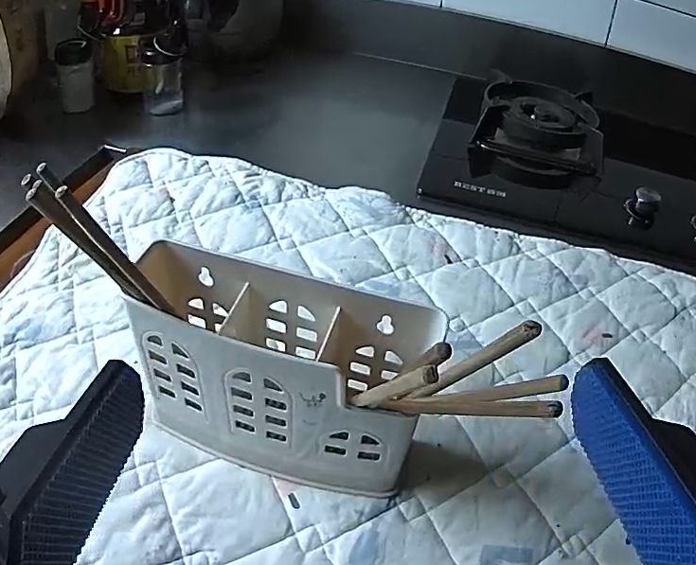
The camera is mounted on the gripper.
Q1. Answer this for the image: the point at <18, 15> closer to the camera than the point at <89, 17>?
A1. Yep.

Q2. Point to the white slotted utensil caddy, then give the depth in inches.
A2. <280, 397>, 13.5 inches

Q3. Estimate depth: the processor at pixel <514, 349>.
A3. No processor in view.

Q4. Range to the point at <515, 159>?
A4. 32.4 inches.

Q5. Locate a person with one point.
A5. Not found.

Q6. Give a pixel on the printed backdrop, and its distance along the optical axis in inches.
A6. Printed backdrop not visible.

